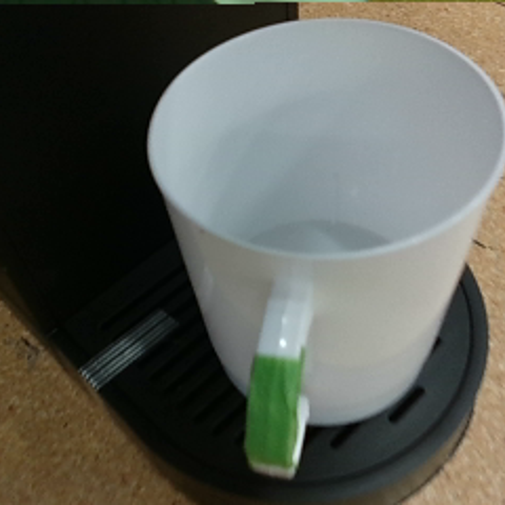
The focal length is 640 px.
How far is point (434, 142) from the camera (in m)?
0.157
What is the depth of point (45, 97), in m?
0.159
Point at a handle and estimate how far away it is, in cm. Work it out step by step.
Pixel: (278, 411)
Opposite edges: (272, 474), (289, 279)
Size in pixels = √((289 - 272)² + (474 - 279)²) = 196 px
Actual size ≈ 3.5 cm
Distance = focal length × actual size / size in pixels = 640 × 3.5 / 196 = 11.4 cm
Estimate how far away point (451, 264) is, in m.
0.127
